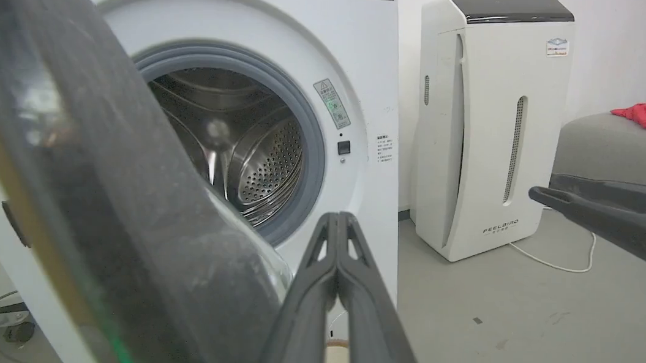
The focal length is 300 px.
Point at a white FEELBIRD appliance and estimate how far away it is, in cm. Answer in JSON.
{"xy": [497, 35], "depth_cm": 68.3}
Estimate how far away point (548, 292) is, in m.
0.815
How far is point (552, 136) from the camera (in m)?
0.861
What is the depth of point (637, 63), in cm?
124.1
